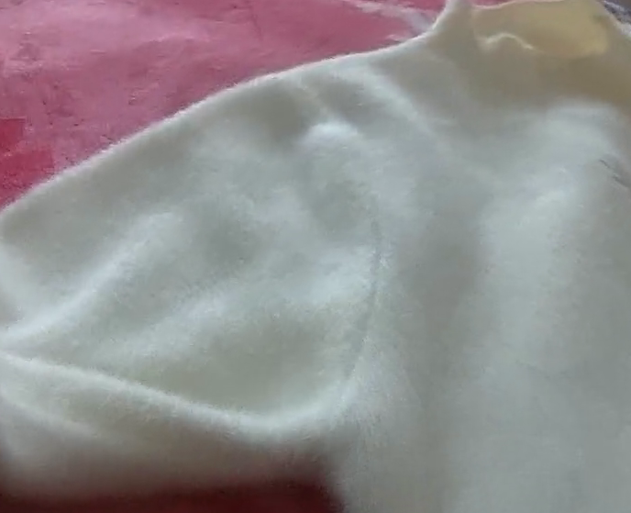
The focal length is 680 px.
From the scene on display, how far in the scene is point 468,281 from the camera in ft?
0.798

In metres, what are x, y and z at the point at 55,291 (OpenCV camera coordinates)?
(-0.085, 0.009, 0.214)

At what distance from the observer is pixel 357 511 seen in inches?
6.50

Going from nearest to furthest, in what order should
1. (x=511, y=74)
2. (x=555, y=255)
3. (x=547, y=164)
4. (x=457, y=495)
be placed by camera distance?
(x=457, y=495), (x=555, y=255), (x=547, y=164), (x=511, y=74)

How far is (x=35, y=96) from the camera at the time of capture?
31.7 cm

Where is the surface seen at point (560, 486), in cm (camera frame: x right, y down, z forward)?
(7.2, 6.5, 18.2)

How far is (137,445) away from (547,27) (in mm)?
375

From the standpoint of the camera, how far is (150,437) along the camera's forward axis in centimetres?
15.9

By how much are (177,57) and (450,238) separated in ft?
0.644

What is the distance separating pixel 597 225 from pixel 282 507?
0.625ft

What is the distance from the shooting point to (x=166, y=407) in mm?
164

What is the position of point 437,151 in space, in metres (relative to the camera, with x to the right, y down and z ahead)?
(0.054, -0.048, 0.304)

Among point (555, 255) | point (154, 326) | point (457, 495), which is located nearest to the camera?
point (457, 495)

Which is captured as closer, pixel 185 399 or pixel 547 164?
pixel 185 399

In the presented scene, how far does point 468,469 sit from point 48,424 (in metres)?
0.113

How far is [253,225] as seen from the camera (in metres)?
0.250

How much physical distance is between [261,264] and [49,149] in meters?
0.126

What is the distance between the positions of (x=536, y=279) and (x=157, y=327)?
0.463 feet

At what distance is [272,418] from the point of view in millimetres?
178

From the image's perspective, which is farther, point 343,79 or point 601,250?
point 343,79

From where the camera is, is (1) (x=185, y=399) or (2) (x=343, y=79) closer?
(1) (x=185, y=399)

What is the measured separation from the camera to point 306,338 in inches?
8.19

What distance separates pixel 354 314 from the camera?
0.709 feet
